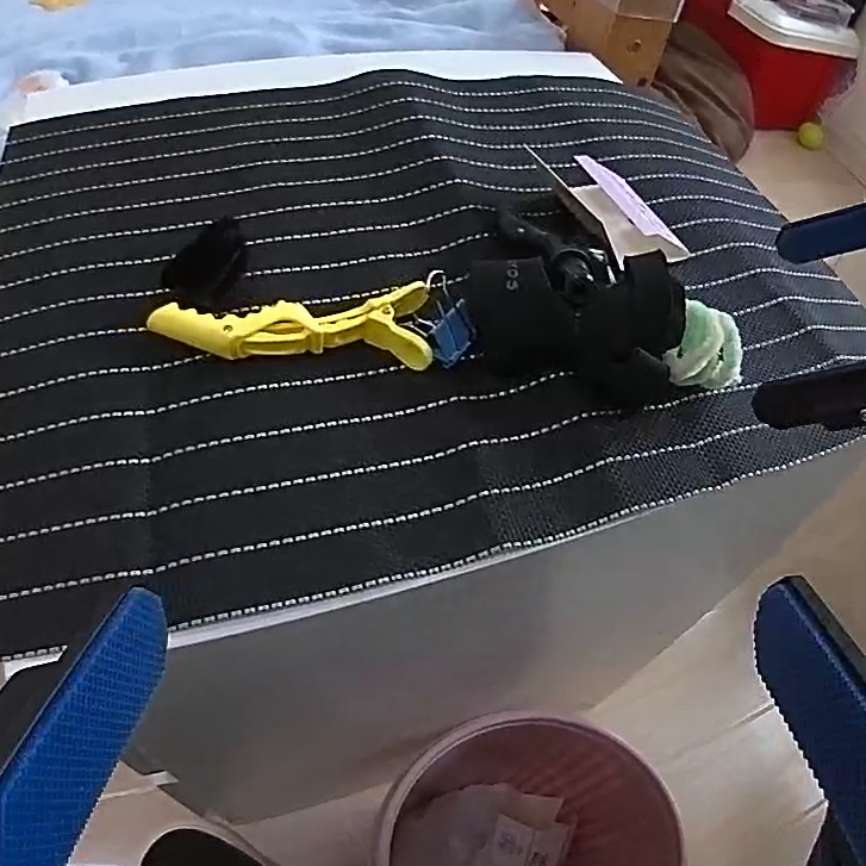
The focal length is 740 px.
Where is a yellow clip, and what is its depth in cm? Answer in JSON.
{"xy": [284, 328], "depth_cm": 25.6}
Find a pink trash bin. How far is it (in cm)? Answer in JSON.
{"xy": [628, 843], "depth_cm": 46.5}
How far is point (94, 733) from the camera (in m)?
0.082
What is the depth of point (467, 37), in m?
0.520
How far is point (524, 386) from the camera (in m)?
0.274
